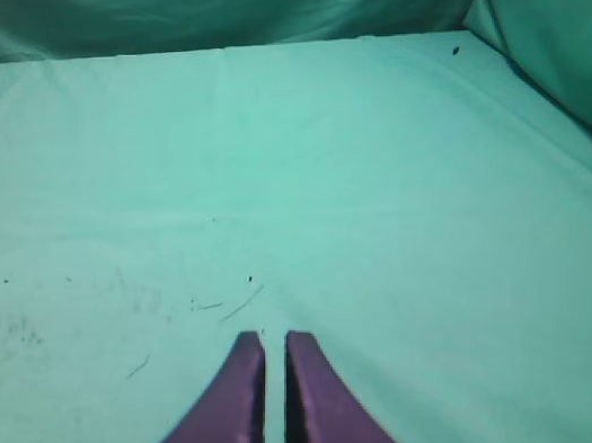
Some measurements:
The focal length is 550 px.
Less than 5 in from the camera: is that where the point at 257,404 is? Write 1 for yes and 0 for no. 1
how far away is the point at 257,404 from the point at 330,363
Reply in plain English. 7.9 in
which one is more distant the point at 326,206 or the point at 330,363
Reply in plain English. Probably the point at 326,206.
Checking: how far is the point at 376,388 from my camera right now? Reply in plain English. That's 10.7 in.
